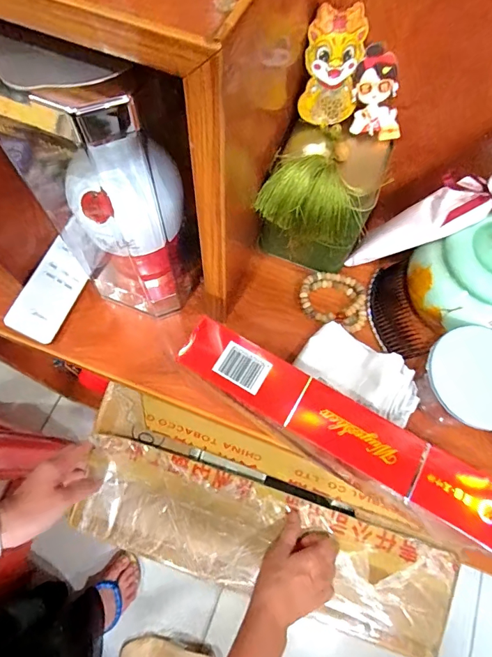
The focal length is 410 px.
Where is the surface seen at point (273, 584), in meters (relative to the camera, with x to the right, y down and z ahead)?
(0.028, 0.255, 0.408)

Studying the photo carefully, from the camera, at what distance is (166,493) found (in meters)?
0.496

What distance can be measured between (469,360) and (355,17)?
0.982ft

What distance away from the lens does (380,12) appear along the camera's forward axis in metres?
0.315

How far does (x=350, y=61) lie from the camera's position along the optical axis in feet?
1.102

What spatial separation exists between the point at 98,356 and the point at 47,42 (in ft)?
0.945

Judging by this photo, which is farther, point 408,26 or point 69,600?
point 69,600

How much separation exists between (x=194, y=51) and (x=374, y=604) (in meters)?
0.547

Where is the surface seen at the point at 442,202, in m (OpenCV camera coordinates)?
(0.182, -0.116, 0.378)

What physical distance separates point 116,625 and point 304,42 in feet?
3.711

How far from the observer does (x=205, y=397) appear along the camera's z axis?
1.354 feet

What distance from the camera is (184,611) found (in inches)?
36.91

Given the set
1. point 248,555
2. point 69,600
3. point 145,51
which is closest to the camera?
point 145,51

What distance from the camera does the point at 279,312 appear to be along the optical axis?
454mm

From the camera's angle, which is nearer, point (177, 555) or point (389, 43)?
point (389, 43)

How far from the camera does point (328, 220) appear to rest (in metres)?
0.370

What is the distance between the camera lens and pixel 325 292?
1.516 ft

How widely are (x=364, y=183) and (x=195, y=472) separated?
37.9 centimetres

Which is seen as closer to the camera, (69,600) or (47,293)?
(47,293)

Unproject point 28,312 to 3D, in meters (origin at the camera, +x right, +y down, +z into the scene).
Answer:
(-0.219, -0.016, 0.411)

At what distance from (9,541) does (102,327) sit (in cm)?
22.2

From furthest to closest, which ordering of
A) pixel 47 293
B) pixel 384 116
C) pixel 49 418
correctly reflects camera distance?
pixel 49 418
pixel 47 293
pixel 384 116

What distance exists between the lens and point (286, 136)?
1.284 feet
